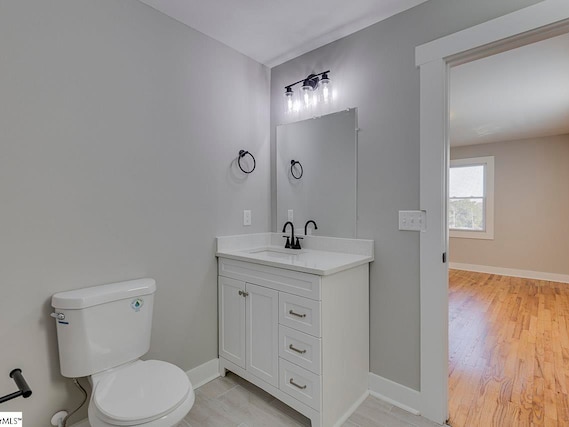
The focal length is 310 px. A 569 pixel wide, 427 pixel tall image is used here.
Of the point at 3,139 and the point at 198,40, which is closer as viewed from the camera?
the point at 3,139

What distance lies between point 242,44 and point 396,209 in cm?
161

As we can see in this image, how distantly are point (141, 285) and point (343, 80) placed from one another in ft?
5.94

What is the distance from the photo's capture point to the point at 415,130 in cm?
177

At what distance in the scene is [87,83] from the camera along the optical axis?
1647 millimetres

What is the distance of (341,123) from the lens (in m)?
2.14

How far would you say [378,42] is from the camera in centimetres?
193

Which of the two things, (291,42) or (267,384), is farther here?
(291,42)

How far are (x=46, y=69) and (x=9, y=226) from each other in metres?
0.76

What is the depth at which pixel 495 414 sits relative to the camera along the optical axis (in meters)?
1.74

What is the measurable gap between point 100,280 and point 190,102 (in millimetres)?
1211

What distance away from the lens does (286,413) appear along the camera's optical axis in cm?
179

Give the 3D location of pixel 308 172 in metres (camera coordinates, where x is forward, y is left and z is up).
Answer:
(2.40, -0.19, 0.32)

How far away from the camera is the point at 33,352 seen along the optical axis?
150 cm

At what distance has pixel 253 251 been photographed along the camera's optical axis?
2351 mm

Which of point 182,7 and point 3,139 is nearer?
point 3,139

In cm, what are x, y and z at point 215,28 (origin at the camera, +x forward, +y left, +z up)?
(208, 46, 123)

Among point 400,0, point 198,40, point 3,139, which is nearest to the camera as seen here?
point 3,139

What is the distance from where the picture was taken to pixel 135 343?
1633 mm

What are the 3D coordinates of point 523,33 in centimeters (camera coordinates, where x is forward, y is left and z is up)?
(141, -112, 85)

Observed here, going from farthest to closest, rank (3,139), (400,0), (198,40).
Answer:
(198,40)
(400,0)
(3,139)

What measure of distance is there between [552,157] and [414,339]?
4.80 m

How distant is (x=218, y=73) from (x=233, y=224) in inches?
43.0
